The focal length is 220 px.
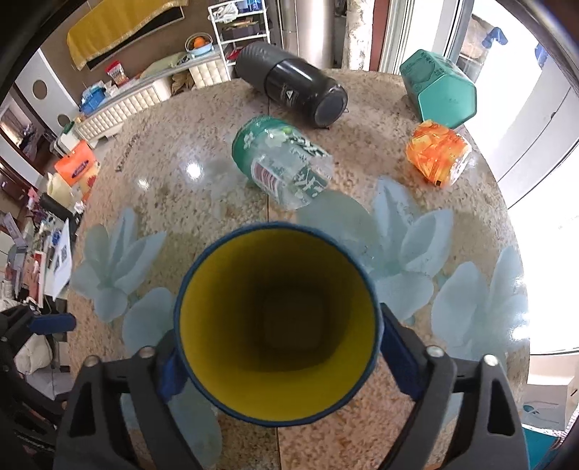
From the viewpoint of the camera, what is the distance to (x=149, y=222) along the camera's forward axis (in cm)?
22.7

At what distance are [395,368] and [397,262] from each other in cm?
13.2

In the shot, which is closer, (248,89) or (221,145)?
(221,145)

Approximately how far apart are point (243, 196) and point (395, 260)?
6.49 inches

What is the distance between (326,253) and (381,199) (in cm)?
15.5

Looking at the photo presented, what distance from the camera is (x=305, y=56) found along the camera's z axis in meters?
1.057

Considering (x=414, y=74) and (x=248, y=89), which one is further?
(x=248, y=89)

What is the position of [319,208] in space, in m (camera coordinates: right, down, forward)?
(0.028, -0.036, 0.214)

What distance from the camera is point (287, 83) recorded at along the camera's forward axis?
206 millimetres

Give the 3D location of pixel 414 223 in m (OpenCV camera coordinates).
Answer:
(0.127, -0.022, 0.202)

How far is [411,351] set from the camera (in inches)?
2.74

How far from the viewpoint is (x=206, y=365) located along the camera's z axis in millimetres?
77

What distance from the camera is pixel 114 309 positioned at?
0.195 m

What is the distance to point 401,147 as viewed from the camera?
0.775 ft

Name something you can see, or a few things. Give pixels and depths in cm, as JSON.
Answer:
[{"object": "teal hexagonal box", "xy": [441, 90], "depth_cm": 18.6}, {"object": "orange packet", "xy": [438, 152], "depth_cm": 17.1}, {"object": "green cap", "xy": [244, 144], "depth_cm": 17.6}, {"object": "black cylinder", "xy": [293, 86], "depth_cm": 20.3}]

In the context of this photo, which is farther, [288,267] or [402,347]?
[288,267]

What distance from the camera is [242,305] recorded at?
0.135 meters

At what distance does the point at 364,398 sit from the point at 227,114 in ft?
1.270
